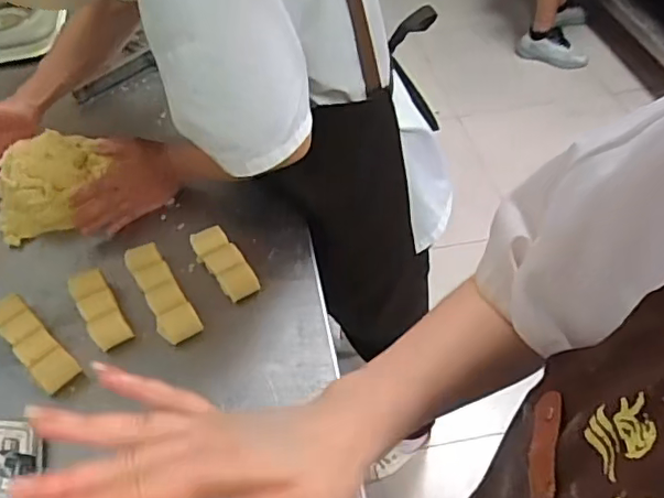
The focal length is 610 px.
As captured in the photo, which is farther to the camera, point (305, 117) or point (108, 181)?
point (108, 181)

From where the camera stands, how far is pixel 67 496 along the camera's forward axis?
289 millimetres

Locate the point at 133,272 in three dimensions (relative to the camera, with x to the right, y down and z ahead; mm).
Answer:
(-248, 29, 762)

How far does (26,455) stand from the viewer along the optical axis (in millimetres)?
610

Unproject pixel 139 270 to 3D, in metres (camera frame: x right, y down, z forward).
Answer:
(-0.240, 0.027, 0.760)

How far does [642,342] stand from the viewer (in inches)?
10.74

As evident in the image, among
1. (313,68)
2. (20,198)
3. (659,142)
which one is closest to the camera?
(659,142)

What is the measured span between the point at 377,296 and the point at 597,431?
69.2 centimetres

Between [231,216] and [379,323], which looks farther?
[379,323]

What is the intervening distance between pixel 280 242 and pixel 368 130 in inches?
7.30

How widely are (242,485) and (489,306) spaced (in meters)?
0.20

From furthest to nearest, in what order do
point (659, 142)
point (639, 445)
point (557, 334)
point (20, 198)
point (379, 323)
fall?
point (379, 323)
point (20, 198)
point (557, 334)
point (659, 142)
point (639, 445)

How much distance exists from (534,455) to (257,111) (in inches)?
16.83

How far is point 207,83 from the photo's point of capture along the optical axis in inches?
22.83

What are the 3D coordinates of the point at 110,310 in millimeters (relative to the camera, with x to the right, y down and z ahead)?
(-263, 73, 724)

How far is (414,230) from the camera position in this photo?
3.017ft

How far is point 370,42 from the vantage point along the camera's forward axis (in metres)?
0.72

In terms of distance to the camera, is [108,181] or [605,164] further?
[108,181]

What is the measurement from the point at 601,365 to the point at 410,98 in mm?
618

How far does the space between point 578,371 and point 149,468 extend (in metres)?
0.22

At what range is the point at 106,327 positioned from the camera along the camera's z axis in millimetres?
711

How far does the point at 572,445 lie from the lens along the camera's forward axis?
282mm

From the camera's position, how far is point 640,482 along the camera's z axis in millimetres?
239
